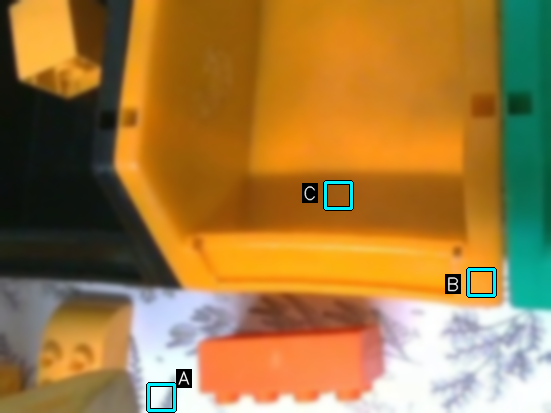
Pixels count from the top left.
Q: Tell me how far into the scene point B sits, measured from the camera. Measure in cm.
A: Approx. 19.7cm.
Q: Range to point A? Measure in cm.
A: Approx. 28.5cm.
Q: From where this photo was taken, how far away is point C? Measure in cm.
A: Approx. 25.7cm.
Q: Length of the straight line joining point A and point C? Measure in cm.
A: Approx. 11.8cm.
